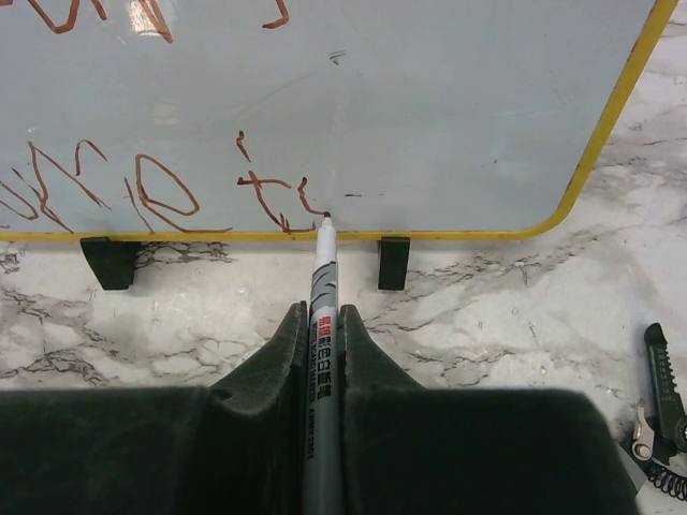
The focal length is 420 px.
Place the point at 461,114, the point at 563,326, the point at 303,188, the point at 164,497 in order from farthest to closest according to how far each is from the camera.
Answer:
1. the point at 563,326
2. the point at 303,188
3. the point at 461,114
4. the point at 164,497

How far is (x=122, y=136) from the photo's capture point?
162mm

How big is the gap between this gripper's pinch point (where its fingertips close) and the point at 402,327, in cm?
7.2

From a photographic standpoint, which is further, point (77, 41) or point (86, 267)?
point (86, 267)

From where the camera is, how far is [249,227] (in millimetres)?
202

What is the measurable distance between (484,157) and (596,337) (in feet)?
0.362

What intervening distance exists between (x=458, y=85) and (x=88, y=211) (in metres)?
0.173

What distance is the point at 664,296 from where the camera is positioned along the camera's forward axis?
0.678 ft

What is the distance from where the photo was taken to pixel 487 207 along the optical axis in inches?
7.39

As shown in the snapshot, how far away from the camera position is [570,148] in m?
0.160

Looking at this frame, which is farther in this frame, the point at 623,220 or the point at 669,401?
the point at 623,220

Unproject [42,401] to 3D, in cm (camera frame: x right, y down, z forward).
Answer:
(-2.6, 1.2, 3.5)

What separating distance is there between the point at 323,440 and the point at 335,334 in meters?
0.036

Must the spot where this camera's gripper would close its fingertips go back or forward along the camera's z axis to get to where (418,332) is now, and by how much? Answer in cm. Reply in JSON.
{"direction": "forward", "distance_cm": 6.2}

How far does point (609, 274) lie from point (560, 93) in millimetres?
110

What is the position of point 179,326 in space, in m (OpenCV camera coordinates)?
(-0.087, 0.034, 0.219)

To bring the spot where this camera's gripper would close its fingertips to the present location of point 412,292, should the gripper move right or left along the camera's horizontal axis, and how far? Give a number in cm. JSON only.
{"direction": "right", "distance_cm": 3.9}

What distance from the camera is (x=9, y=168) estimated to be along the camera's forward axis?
178 millimetres

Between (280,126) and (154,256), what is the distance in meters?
0.118

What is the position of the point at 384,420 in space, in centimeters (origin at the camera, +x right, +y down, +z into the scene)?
(0.3, 1.3, 3.4)

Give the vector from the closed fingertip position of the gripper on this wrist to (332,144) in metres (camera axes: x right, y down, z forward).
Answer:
(0.000, -0.065, 0.015)

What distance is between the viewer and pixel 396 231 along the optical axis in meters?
0.198

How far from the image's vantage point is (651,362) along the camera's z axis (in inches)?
7.64

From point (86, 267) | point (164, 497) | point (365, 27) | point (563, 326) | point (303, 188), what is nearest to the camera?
point (164, 497)

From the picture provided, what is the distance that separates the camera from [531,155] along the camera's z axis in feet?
0.542

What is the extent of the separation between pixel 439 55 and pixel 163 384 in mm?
195

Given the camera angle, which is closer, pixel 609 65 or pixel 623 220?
pixel 609 65
